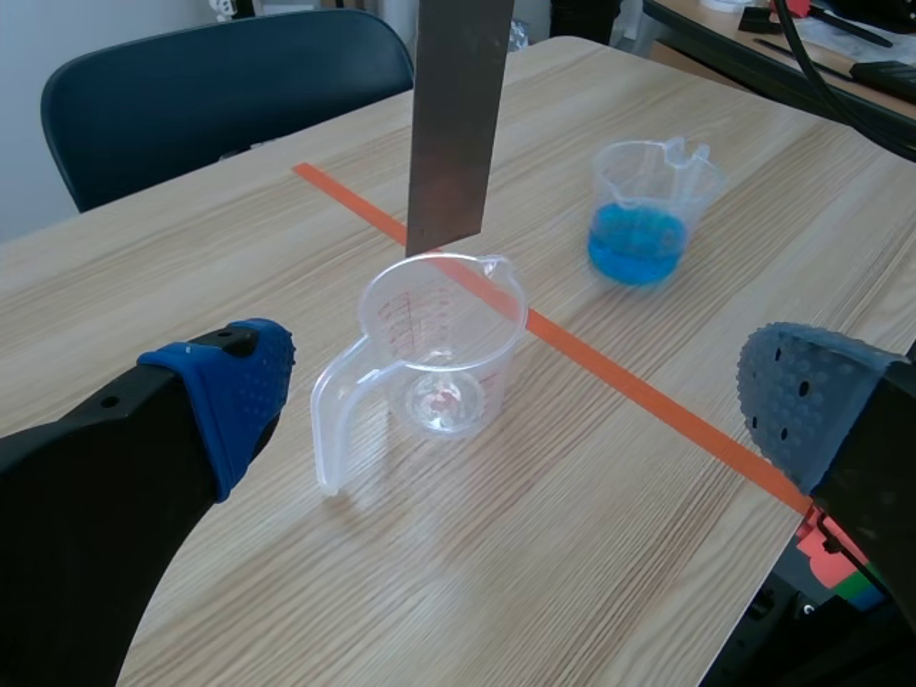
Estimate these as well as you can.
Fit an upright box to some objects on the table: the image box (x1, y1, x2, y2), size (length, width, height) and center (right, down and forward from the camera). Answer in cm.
1. clear plastic measuring cup: [311, 253, 527, 495]; [13.2, 8.2, 9.2]; [-2.5, 1.7, 33.4] cm

